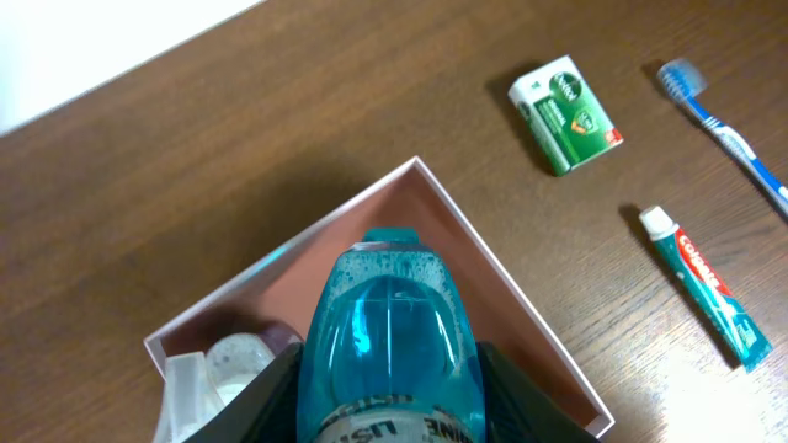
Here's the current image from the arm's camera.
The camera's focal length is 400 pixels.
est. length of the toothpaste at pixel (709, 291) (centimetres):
15
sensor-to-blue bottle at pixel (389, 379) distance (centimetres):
7
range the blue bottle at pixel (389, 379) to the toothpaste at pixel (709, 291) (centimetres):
35
